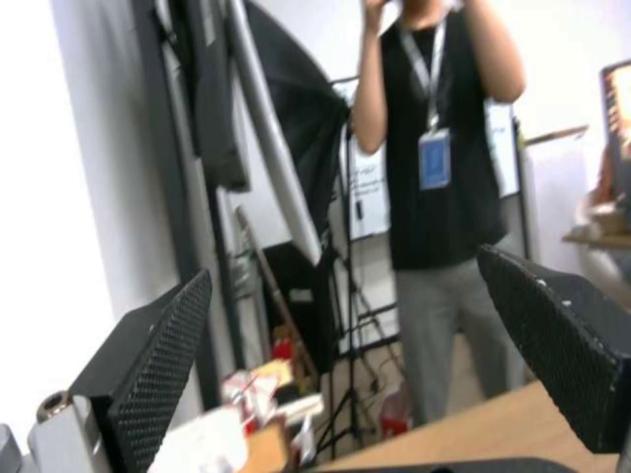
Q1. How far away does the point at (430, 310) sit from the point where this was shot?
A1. 92.9 centimetres

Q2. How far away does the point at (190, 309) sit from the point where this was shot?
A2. 10.4 centimetres

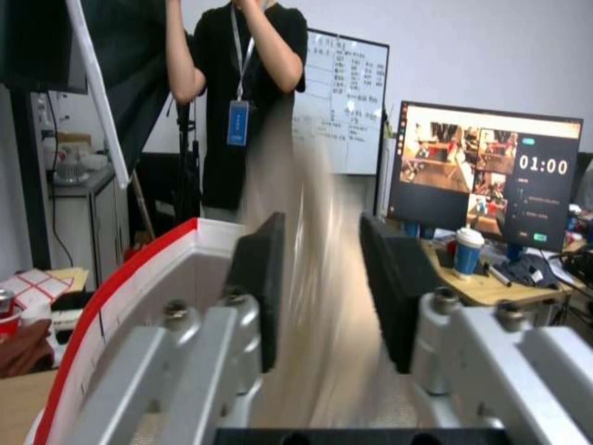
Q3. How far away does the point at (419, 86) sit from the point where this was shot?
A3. 303.1 centimetres

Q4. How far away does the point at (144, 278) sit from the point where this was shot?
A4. 24.2 centimetres

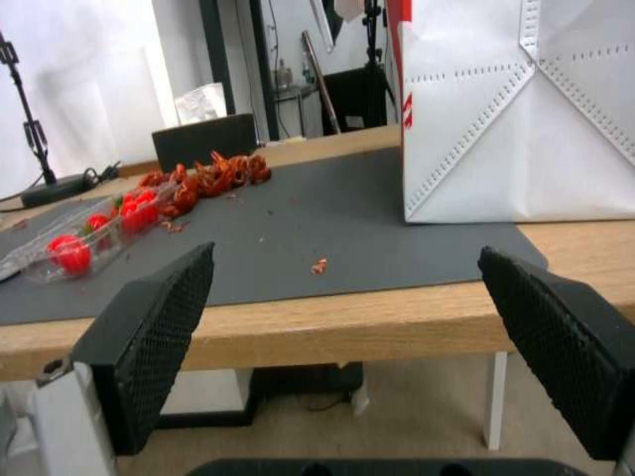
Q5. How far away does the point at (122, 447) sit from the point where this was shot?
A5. 7.2 centimetres

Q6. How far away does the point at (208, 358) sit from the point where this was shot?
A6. 21.7 centimetres

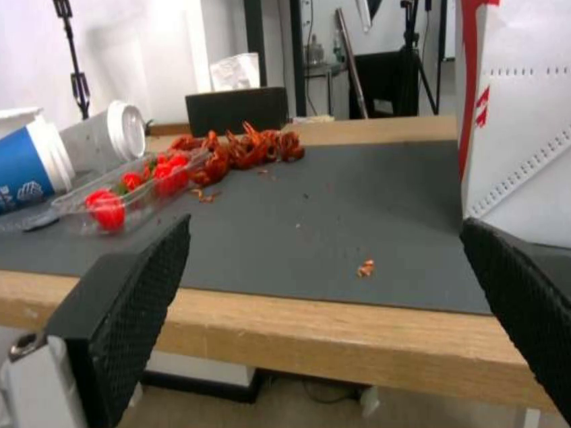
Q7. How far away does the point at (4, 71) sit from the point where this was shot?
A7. 107.7 centimetres

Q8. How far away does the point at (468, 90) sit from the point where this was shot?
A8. 27.2 centimetres

